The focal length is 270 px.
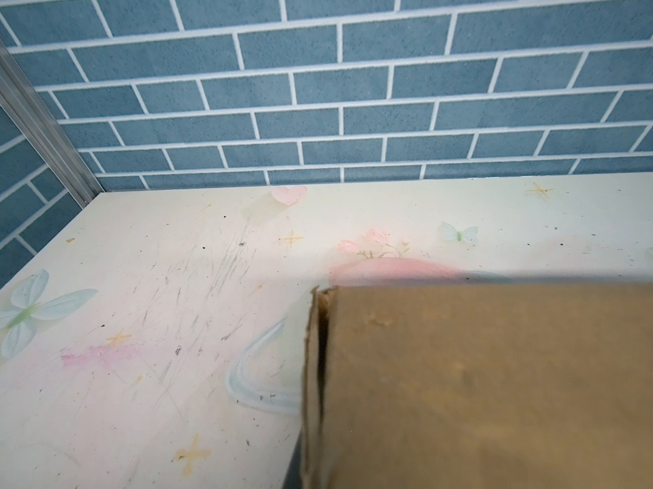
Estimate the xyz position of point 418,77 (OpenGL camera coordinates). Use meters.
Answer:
(0.115, 0.194, -0.365)

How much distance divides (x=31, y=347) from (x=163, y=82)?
330mm

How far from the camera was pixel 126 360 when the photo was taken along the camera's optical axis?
23.6cm

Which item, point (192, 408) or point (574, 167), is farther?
point (574, 167)

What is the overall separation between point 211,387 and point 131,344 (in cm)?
9.8

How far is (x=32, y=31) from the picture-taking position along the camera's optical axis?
0.356m

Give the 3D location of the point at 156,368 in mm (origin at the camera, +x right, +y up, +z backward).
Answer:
(-149, -101, -229)

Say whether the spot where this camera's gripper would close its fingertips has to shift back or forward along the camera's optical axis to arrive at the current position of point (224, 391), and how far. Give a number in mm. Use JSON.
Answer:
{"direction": "forward", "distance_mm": 121}

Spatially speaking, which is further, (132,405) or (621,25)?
(621,25)

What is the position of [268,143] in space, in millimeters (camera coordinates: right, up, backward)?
(-90, 142, -430)

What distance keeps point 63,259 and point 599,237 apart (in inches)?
25.03

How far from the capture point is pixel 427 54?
34.9cm

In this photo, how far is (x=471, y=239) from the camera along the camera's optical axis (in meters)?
0.317

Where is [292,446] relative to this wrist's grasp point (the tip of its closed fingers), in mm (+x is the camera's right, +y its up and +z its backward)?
(-22, -74, -91)

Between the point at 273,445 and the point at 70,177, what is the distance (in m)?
0.522

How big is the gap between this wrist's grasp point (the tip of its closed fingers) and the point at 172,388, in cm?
18.6

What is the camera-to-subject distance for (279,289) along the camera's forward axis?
0.283m

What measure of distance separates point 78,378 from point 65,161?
36.4 cm

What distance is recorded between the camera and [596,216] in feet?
1.088

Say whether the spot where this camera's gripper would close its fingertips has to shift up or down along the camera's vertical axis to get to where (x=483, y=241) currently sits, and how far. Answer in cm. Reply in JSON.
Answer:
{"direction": "up", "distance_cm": 5.9}

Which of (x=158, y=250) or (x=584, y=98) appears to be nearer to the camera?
(x=158, y=250)

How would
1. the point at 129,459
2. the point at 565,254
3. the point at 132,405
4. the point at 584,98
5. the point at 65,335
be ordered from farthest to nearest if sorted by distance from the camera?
the point at 584,98 > the point at 565,254 > the point at 65,335 > the point at 132,405 > the point at 129,459

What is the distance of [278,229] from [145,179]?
11.72 inches

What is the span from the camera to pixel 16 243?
383 mm

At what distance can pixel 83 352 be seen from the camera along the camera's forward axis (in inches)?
9.67

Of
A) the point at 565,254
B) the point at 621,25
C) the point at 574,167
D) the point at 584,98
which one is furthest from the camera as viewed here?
the point at 574,167

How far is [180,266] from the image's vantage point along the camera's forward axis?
0.318 metres
